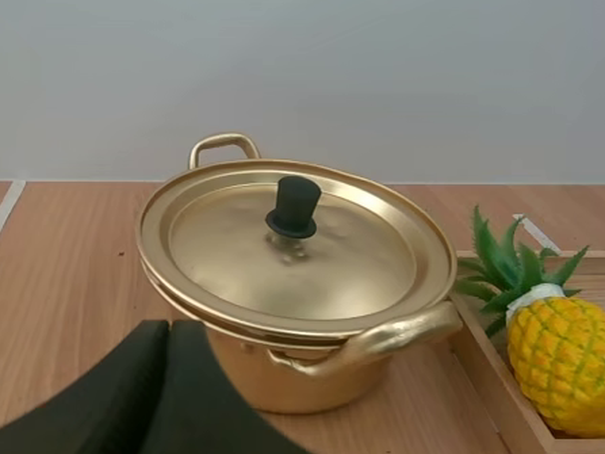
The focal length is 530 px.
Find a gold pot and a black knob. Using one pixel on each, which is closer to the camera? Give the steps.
Gold pot: at (294, 293), depth: about 24.6 cm
Black knob: at (297, 205), depth: about 27.3 cm
Comparison: 24.6 < 27.3
Closer: gold pot
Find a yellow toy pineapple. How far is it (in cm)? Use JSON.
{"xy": [571, 355], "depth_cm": 23.7}
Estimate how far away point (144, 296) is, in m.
0.355
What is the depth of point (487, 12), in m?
0.431
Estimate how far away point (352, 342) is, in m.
0.211
